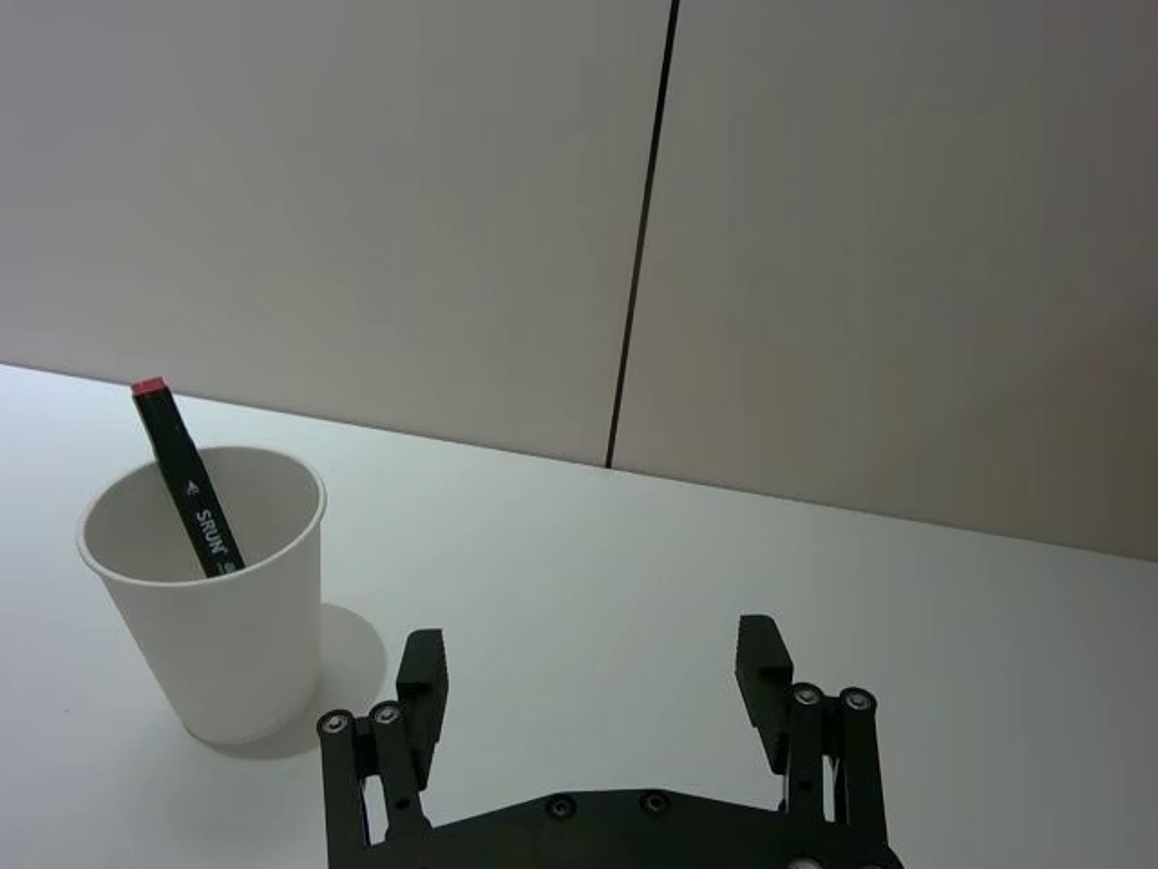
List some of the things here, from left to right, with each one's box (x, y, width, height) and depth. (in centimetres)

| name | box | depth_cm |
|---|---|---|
| white paper cup | [78, 447, 248, 297] | 27.7 |
| black marker pen | [132, 378, 112, 200] | 29.8 |

